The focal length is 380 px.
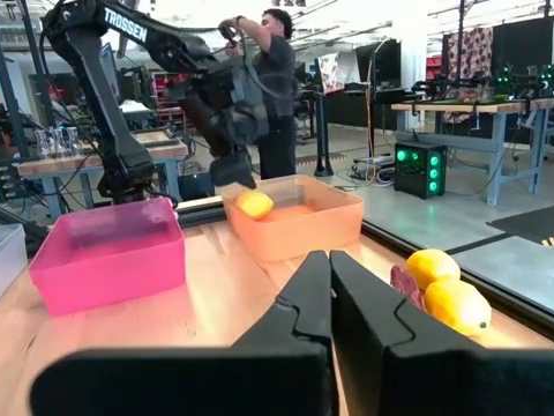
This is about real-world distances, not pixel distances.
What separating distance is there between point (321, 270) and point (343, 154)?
4858 millimetres

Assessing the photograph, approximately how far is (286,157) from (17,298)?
1.99 meters

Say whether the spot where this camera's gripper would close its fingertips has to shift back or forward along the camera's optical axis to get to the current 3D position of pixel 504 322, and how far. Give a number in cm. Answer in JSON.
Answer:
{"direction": "forward", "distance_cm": 27.0}

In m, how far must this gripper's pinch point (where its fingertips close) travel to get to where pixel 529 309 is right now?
0.37

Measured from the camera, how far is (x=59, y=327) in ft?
1.46

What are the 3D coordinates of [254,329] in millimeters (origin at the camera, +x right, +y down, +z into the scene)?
(-4, 21, 64)

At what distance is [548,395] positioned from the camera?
1.41 inches

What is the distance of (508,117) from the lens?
316.0 cm

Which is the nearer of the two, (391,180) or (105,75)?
(105,75)

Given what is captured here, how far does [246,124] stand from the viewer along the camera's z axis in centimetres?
61.1

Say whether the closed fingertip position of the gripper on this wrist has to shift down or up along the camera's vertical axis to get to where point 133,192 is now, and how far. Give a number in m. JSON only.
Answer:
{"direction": "up", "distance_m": 0.048}

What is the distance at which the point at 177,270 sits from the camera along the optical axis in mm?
504

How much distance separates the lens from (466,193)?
3.36 m

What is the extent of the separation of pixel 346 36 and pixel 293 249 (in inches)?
193.57

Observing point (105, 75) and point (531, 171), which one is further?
point (531, 171)

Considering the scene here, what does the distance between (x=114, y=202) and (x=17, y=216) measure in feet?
0.51

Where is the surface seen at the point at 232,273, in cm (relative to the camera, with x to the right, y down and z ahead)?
(-6.3, 9.3, 54.2)

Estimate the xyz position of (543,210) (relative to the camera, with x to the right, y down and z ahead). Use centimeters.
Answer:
(205.1, 2.3, 281.4)

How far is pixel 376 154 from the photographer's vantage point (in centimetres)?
448.0

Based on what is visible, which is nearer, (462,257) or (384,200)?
(462,257)

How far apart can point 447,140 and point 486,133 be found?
1.056ft

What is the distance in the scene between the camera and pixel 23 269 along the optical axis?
2.022 ft

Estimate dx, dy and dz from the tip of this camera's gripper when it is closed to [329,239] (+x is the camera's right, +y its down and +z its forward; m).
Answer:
(0.067, 0.030, 0.464)

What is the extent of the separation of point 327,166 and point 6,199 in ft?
10.07

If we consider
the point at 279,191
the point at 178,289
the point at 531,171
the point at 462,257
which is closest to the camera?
the point at 178,289

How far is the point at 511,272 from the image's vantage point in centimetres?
202.4

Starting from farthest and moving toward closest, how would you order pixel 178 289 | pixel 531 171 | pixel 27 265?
pixel 531 171, pixel 27 265, pixel 178 289
